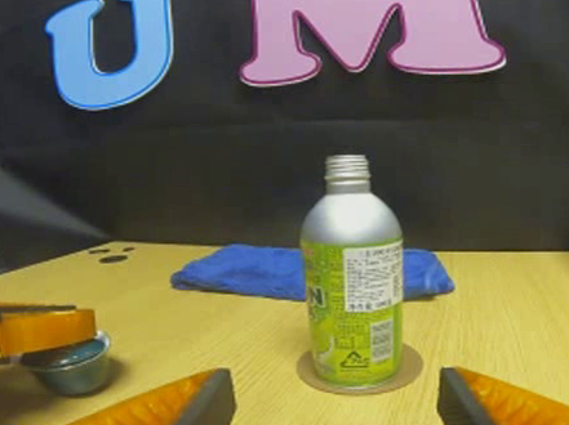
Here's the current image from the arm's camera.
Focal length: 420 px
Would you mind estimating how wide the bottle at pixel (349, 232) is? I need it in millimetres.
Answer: Something like 59mm.
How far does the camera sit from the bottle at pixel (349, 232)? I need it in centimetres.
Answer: The depth is 23.8cm.
